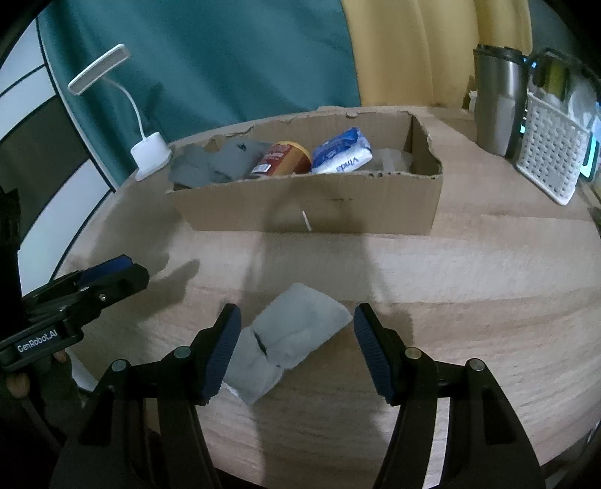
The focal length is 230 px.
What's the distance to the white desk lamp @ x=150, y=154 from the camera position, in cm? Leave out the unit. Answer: 44
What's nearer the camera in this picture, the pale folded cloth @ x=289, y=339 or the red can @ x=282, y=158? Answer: pale folded cloth
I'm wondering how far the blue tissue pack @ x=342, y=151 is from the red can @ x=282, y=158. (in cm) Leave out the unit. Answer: 6
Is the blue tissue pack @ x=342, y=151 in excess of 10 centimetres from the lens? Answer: Yes.
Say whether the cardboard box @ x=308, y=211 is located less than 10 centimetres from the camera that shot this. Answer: No.
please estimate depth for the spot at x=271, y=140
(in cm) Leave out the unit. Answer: 27
